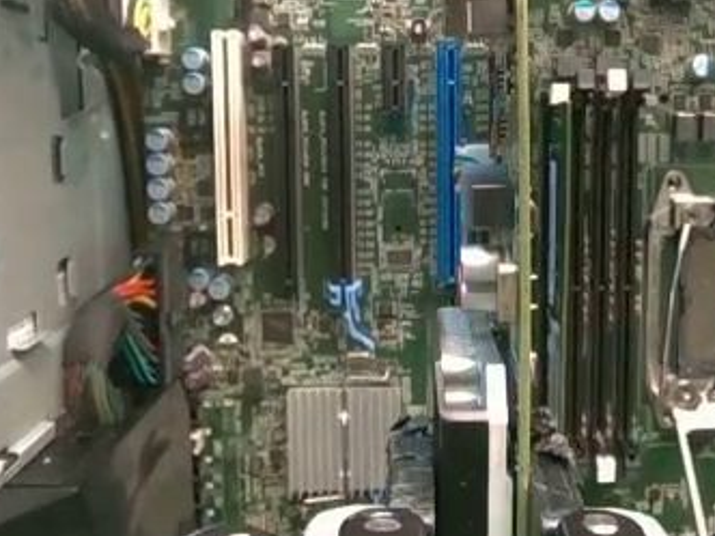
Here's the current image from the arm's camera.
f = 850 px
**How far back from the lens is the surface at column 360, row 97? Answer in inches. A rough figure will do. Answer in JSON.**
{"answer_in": 13}

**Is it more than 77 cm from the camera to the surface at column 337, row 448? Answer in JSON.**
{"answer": false}

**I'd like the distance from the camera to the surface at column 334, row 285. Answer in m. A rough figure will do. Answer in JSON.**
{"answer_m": 0.32}

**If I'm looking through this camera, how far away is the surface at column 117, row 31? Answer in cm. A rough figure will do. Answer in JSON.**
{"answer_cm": 27}

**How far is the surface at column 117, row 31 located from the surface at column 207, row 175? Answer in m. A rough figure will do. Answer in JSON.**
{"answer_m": 0.07}

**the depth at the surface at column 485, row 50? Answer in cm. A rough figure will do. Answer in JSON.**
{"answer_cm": 31}

